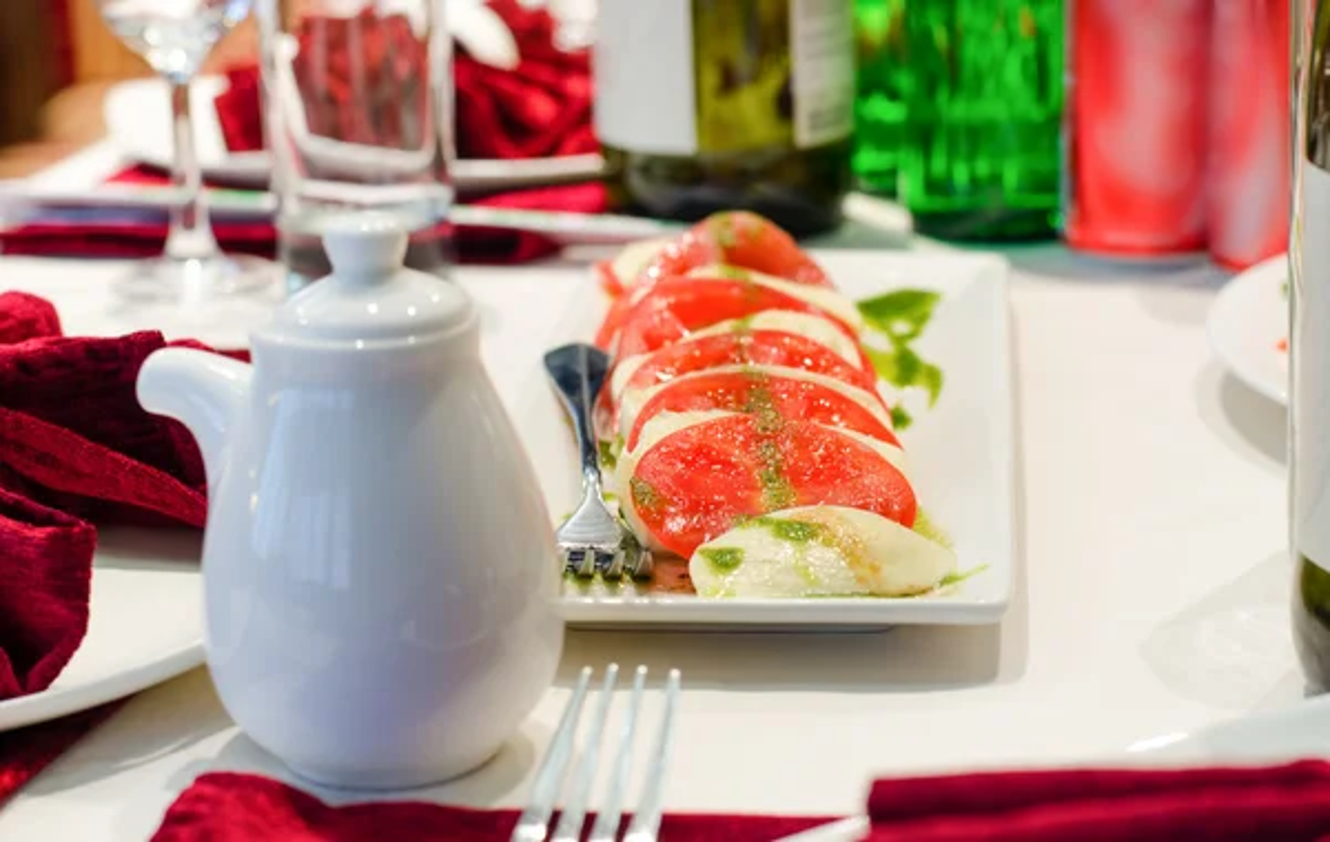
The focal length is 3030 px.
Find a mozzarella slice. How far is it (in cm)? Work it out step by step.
Pixel: (683, 424)
Endpoints: (615, 470), (898, 448)
Apparent span = √((898 − 615)² + (470 − 448)²) = 284 px
Actual span ≈ 7.9 cm
Depth = focal length × actual span ÷ apparent span = 3030 × 7.9 ÷ 284 = 84.3 cm
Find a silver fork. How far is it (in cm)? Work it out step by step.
Pixel: (592, 512)
Endpoints: (573, 344), (606, 577)
Apparent span = √((606 − 573)² + (577 − 344)²) = 235 px
Actual span ≈ 6.3 cm
Depth = focal length × actual span ÷ apparent span = 3030 × 6.3 ÷ 235 = 81.2 cm
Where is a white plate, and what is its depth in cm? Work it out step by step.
Pixel: (934, 455)
Endpoints: (566, 588), (1009, 402)
Apparent span = √((1009 − 566)² + (588 − 402)²) = 480 px
Actual span ≈ 14.4 cm
Depth = focal length × actual span ÷ apparent span = 3030 × 14.4 ÷ 480 = 90.9 cm
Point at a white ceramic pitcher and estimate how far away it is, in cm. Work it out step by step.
Pixel: (369, 526)
Endpoints: (329, 233), (408, 783)
Apparent span = √((408 − 329)² + (783 − 233)²) = 556 px
Actual span ≈ 12.7 cm
Depth = focal length × actual span ÷ apparent span = 3030 × 12.7 ÷ 556 = 69.2 cm
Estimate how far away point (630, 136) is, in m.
1.206
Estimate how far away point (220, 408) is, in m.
0.717
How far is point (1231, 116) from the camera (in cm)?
113.2
